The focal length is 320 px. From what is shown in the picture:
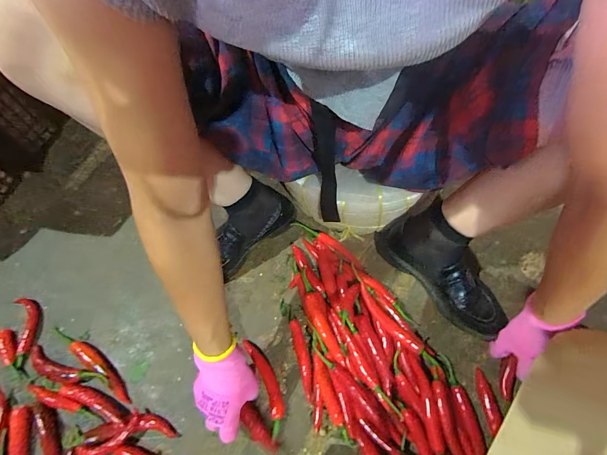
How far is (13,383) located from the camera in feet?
1.794

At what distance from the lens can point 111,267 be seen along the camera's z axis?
64.9cm

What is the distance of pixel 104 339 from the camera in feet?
1.884

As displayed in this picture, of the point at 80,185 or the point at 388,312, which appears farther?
the point at 80,185

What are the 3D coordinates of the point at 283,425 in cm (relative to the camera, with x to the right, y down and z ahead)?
(-3.2, 30.8, 49.4)

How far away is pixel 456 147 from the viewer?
368mm

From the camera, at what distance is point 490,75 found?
322 millimetres

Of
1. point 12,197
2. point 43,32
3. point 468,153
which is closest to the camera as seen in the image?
point 43,32

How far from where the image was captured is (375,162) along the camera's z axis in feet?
1.563

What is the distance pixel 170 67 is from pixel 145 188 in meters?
0.105

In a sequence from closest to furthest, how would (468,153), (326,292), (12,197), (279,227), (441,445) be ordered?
(468,153) < (441,445) < (326,292) < (279,227) < (12,197)

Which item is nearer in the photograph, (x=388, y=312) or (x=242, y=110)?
(x=242, y=110)

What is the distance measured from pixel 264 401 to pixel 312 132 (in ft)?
1.405

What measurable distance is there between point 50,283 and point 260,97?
591mm

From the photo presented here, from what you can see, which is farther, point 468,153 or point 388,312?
point 388,312

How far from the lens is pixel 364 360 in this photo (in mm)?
488

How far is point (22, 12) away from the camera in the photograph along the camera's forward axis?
0.881 ft

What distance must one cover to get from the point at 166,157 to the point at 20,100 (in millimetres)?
700

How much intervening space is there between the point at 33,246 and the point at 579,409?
3.093 ft

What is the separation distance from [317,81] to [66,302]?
2.042 feet

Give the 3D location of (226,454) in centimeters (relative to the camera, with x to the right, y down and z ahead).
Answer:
(-11.7, 34.7, 48.6)

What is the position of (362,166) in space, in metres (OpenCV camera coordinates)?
(0.095, -0.098, 0.508)

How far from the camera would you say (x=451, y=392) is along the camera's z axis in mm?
495
